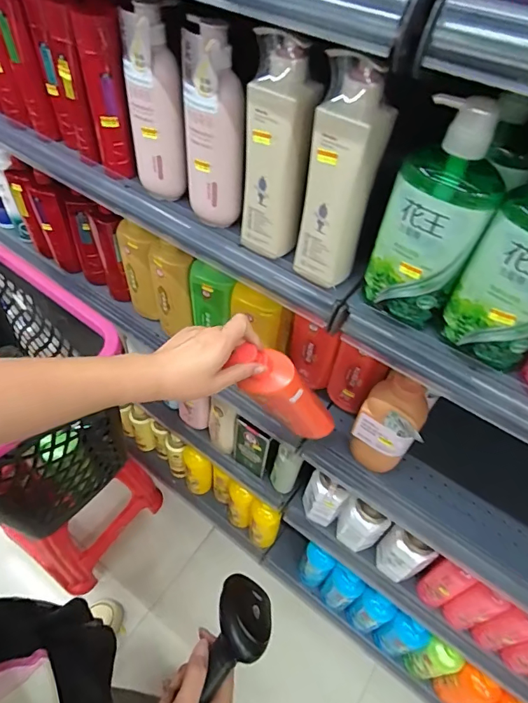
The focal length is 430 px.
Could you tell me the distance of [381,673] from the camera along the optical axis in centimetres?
142.7

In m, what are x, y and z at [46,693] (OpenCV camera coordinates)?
(-0.173, 0.273, 0.344)

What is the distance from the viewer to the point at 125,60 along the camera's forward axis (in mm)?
490

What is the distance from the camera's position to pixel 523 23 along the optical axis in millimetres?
269

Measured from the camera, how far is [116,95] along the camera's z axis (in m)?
0.547

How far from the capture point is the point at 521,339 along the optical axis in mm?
410

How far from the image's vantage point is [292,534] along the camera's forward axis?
1172 mm

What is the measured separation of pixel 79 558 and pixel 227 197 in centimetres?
108.7

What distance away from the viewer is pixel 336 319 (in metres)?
0.515

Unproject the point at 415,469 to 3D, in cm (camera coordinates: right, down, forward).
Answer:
(25.6, 19.9, 72.8)

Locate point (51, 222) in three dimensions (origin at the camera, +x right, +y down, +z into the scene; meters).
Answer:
(-0.434, -0.263, 0.883)

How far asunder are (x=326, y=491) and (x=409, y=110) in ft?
2.320

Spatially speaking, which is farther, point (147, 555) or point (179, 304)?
point (147, 555)

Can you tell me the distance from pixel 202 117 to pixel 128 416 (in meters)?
0.986

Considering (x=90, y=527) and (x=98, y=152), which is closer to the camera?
(x=98, y=152)

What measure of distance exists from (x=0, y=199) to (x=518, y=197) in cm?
105.9

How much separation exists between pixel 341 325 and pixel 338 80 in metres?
0.250

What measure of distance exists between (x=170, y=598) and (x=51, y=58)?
1.302 meters

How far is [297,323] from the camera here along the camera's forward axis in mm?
708

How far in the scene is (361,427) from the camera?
2.170 ft

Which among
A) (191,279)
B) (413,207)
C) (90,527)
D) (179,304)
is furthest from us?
(90,527)

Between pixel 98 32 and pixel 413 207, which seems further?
pixel 98 32

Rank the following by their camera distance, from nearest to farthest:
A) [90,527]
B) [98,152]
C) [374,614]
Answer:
[98,152], [374,614], [90,527]
